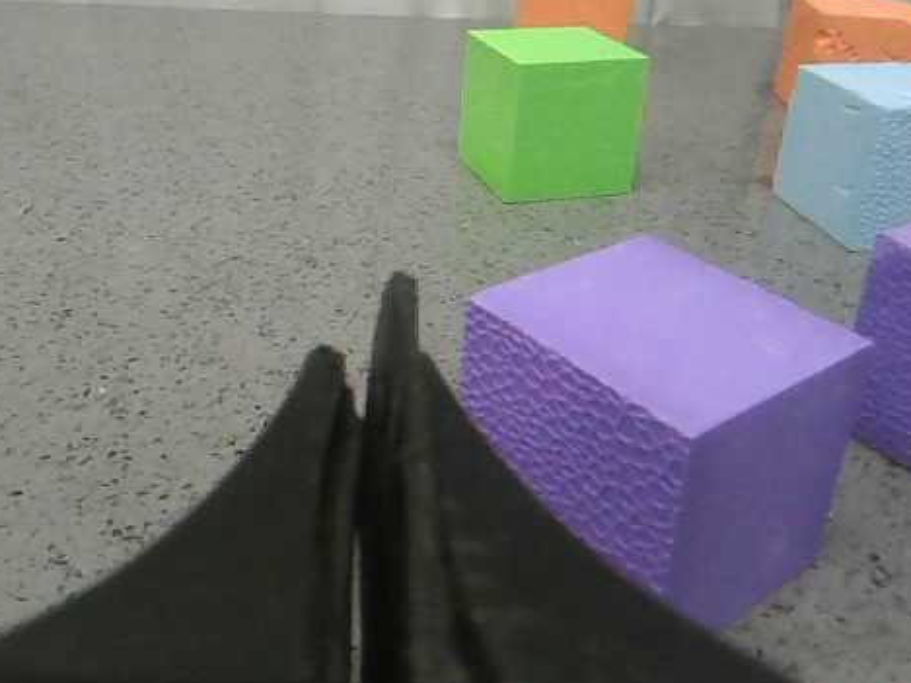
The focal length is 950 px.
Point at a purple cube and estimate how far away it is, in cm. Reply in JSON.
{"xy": [670, 401], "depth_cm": 17.5}
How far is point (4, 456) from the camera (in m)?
0.245
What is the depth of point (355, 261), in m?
0.352
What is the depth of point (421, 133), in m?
0.491
